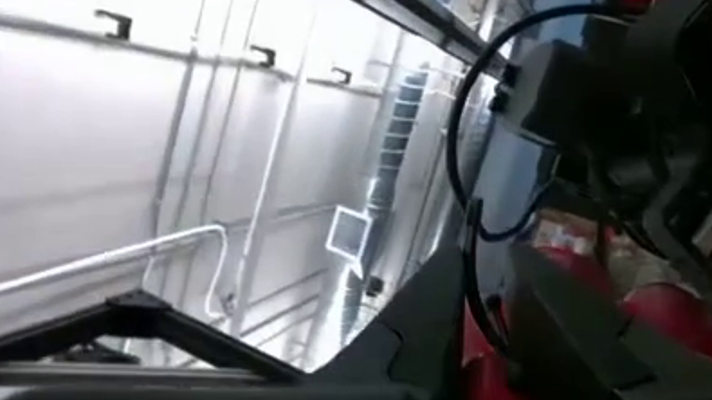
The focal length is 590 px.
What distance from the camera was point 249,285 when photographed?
3.755m

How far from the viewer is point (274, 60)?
3193 mm

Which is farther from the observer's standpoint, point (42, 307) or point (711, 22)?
point (42, 307)

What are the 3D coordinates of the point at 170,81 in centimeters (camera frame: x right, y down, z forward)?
(-81.4, -52.9, 267.1)

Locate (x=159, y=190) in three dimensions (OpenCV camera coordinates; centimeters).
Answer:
(-91.5, -5.2, 287.6)

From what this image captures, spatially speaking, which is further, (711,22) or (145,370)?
(145,370)

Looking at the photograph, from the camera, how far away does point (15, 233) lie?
2314mm

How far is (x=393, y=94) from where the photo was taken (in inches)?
164.79

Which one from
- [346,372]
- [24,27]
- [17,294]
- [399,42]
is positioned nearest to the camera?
[346,372]

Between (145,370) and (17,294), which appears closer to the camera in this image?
(145,370)

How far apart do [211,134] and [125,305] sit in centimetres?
228.1

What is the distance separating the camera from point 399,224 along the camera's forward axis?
188.49 inches

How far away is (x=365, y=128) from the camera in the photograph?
4.399m

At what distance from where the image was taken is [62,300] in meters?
2.580

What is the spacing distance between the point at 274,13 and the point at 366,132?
1.538 meters

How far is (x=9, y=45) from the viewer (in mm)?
2002

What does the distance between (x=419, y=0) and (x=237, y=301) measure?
2.128 meters

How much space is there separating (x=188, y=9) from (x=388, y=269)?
291.9 cm

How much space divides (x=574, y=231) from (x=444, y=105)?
1656 mm

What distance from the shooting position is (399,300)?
0.264 ft

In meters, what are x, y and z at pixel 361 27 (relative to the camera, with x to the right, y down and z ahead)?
(0.044, -1.152, 3.859)

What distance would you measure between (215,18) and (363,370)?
2860 millimetres

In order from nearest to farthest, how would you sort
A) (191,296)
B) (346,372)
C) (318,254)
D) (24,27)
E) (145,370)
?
(346,372) < (145,370) < (24,27) < (191,296) < (318,254)
